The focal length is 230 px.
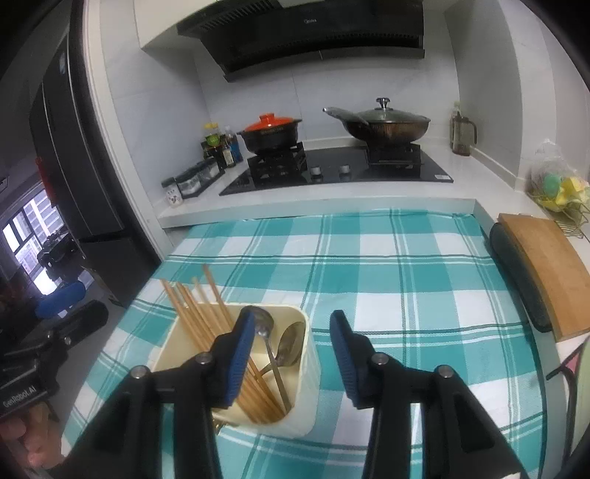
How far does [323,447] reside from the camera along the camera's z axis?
196mm

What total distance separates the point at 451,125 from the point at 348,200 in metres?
0.765

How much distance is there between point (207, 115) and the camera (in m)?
0.959

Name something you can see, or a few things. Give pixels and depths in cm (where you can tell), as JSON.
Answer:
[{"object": "teal checked tablecloth", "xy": [405, 279], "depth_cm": 36.8}, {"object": "cream utensil holder", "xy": [306, 398]}, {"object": "wooden cutting board", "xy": [545, 268]}]

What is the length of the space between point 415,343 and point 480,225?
374mm

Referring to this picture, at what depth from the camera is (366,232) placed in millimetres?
496

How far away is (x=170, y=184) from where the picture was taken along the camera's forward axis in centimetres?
71.0

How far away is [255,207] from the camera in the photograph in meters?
0.617

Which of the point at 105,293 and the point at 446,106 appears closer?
the point at 446,106

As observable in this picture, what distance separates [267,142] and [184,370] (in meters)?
0.787

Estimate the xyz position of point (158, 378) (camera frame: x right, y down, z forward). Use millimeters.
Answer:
(-51, 47, 67)

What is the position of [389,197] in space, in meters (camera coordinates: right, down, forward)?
(0.240, -0.140, 0.502)

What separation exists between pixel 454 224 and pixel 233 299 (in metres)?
0.536

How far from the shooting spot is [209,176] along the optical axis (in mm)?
880

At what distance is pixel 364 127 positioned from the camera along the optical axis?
572 mm

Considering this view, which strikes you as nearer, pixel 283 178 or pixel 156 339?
pixel 156 339

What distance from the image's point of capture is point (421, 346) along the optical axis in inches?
10.50

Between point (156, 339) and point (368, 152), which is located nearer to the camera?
point (156, 339)
